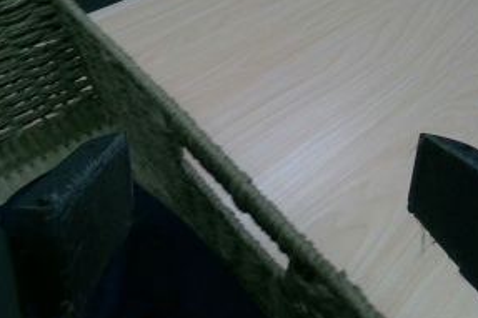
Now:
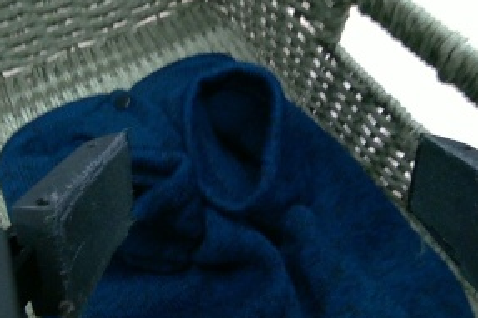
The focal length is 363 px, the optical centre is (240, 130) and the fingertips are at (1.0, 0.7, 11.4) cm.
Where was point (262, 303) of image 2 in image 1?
out of view
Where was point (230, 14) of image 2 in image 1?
[113, 112]
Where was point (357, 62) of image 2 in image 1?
[197, 177]
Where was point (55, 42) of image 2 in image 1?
out of view
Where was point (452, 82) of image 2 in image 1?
[247, 212]
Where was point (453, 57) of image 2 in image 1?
[241, 193]
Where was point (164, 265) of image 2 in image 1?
out of view
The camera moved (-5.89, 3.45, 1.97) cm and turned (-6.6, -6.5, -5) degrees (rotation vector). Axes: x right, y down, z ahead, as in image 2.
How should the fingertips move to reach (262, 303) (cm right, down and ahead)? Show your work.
Same point in image 1: out of view, so can't triangulate
Depth ~ 15.7 cm
Right of the camera = (x - centre x) * depth / focal length = (262 - 240) * 15.7 / 363 = 1.0 cm
Down from the camera = (y - centre y) * depth / focal length = (303 - 130) * 15.7 / 363 = 7.5 cm
From the fingertips = (right, down, depth) - fingertips = (1.0, 7.5, 15.7) - (1.0, 0.7, 11.4) = (0.0, 6.8, 4.3) cm
If I closed now, would that point be between the fingertips? no
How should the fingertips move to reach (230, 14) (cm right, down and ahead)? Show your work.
Same point in image 1: (113, 112)
Lens distortion: small
With the camera's turn undone = (113, 112) rotated by (6.6, 6.5, 5) degrees = (160, 62)
Shift in x = 160 - 230 = -70 px
Pixels from centre = 160 - 240 = -80 px
Depth = (focal length * move right - pixels from centre * move ahead) / shift = (363 * (-5.89) - (-80) * 1.97) / (-70) = (-2138.07 - (-157.6)) / (-70) = -1980.47 / (-70) = 28.3 cm
Right of the camera = (x - centre x) * depth / focal length = (230 - 240) * 28.3 / 363 = -0.8 cm
Down from the camera = (y - centre y) * depth / focal length = (14 - 130) * 28.3 / 363 = -9.0 cm
From the fingertips = (right, down, depth) - fingertips = (-0.8, -9.0, 28.3) - (1.0, 0.7, 11.4) = (-1.8, -9.7, 16.9) cm
If I closed now, would that point be between the fingertips? no
